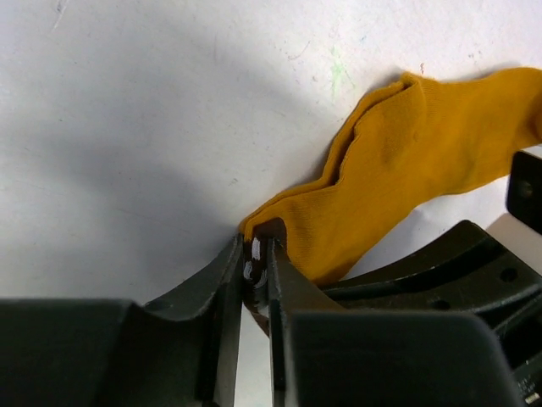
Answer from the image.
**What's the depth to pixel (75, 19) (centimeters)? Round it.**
Roughly 9 centimeters from the viewpoint.

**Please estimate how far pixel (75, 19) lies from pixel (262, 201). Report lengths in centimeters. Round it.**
It comes to 9 centimeters.

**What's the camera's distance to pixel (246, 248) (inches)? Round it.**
6 inches or so.

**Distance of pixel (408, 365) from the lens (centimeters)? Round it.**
Its depth is about 3 centimeters.

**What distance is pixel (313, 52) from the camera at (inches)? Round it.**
Pixel (313, 52) sits about 5 inches away.

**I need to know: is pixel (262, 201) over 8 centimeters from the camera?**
yes

